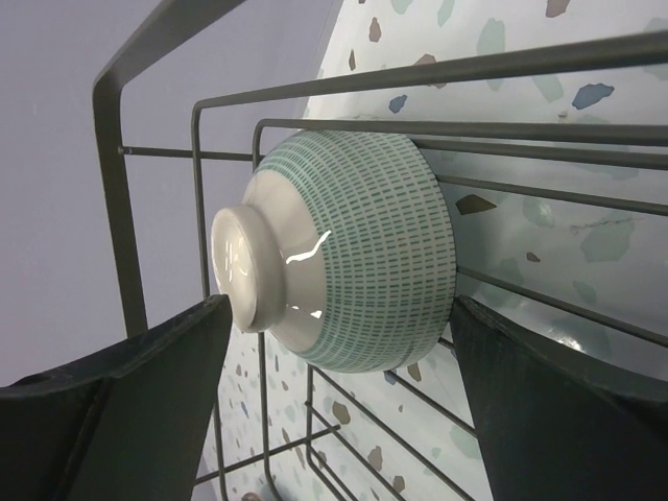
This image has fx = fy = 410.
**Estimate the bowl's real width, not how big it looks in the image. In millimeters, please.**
89 millimeters

